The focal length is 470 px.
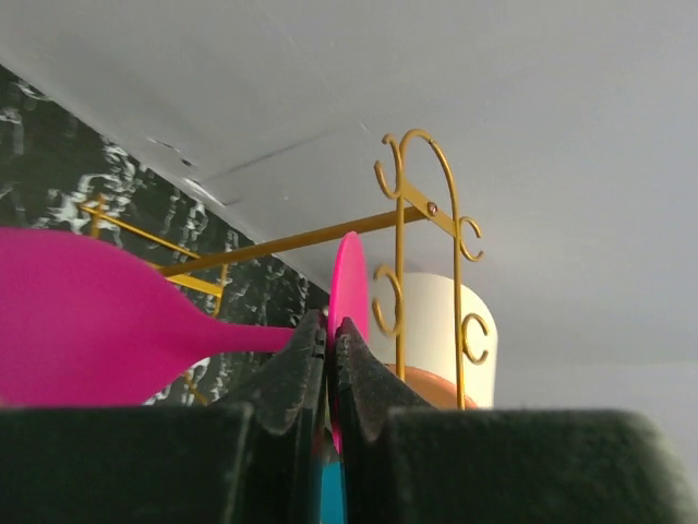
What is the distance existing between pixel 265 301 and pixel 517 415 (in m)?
0.63

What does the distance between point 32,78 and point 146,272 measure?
1.239 ft

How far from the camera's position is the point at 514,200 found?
1.776 ft

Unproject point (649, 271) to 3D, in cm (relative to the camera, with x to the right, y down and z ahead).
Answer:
(40.2, 1.2, 63.6)

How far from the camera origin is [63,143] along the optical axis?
0.44 metres

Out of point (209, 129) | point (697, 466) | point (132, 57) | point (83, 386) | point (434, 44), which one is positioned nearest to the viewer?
point (83, 386)

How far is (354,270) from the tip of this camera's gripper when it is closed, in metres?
0.02

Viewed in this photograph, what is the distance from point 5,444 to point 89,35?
44.9cm

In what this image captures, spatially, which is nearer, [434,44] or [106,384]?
[106,384]

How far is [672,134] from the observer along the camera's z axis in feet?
1.41

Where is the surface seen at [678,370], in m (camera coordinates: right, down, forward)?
(0.619, 0.204, 0.888)

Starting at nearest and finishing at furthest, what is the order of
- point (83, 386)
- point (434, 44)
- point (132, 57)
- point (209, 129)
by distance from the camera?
1. point (83, 386)
2. point (434, 44)
3. point (132, 57)
4. point (209, 129)

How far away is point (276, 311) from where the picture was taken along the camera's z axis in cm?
66.3

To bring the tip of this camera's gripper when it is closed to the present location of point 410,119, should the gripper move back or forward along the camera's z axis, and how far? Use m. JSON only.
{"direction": "forward", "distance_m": 0.300}

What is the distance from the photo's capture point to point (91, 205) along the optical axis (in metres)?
0.46

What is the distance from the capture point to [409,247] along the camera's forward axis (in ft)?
2.15

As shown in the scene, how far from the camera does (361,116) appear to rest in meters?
0.45

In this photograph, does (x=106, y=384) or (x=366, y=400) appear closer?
(x=366, y=400)

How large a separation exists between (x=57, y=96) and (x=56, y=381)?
1.309 feet

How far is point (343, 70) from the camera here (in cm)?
40.4

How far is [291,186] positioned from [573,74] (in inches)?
12.19

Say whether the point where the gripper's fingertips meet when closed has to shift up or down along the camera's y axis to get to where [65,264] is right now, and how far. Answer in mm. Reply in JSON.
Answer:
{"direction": "up", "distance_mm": 18}

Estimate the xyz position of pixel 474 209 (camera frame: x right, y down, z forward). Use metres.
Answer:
(0.150, -0.063, 0.567)

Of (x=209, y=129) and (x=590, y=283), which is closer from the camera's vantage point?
(x=209, y=129)

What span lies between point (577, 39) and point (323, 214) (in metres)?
0.34

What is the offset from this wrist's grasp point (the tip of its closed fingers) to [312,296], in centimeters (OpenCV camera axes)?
(-5.1, 3.5, 59.2)

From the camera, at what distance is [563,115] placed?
0.42 m
